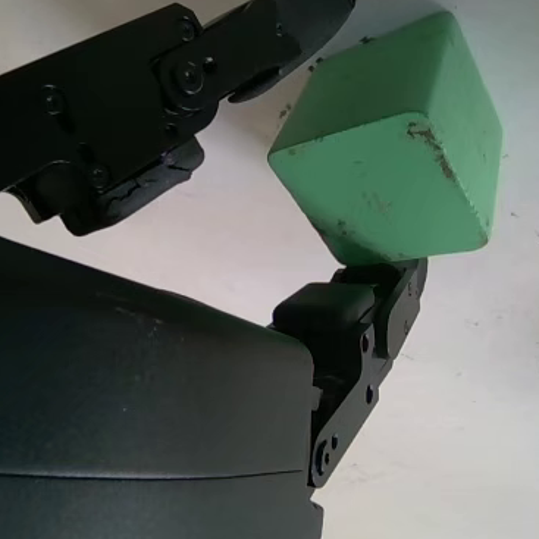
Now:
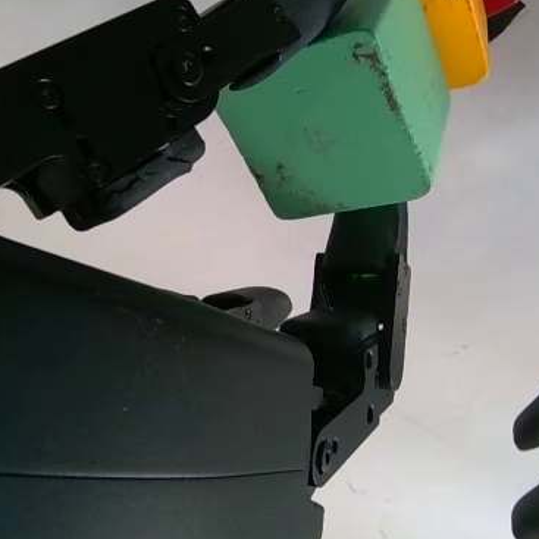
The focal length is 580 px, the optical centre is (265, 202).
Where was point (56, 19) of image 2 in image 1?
[264, 215]
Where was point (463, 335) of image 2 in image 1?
out of view
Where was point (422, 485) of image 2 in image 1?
out of view
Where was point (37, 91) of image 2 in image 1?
on the gripper
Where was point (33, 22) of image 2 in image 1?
[232, 217]
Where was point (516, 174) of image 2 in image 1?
out of view
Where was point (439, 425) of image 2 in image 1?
out of view
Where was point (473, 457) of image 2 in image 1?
out of view
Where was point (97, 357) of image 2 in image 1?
on the gripper
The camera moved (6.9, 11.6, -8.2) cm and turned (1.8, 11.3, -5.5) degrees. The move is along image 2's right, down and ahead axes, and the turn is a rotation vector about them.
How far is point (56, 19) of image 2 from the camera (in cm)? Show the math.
In image 1: (264, 215)
Lens distortion: small
Without the rotation = (264, 215) rotated by (-1.8, -11.3, 5.5) degrees = (146, 228)
Disparity in y = 228 - 19 = 209 px
Pixels from centre = 228 - 202 = 26 px
Depth = (focal length * move down - pixels from centre * move ahead) / disparity = (580 * 11.6 - 26 * (-8.2)) / 209 = (6728 - (-213.2)) / 209 = 6941.2 / 209 = 33.2 cm
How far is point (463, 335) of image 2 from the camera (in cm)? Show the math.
In image 1: out of view, so can't triangulate
Depth: about 40.2 cm
